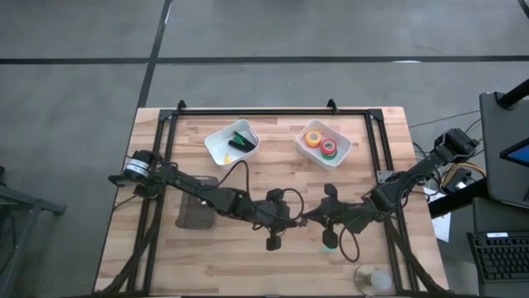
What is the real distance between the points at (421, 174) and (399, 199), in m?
0.085
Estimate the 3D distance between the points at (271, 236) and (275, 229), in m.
0.026
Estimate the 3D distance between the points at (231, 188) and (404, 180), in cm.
46.7
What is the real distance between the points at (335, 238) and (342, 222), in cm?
5.2
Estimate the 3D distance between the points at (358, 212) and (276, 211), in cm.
21.6
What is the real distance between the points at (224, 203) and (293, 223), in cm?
24.0
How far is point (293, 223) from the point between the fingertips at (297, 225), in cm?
1.9
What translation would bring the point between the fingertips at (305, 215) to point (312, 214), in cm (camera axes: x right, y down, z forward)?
1.9, -0.5, -1.0
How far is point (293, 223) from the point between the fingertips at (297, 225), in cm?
2.5
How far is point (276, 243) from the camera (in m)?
0.731
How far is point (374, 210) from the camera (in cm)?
69.9
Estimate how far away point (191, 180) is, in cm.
69.1
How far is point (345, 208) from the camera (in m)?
0.759
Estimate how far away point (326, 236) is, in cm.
74.2
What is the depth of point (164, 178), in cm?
65.7
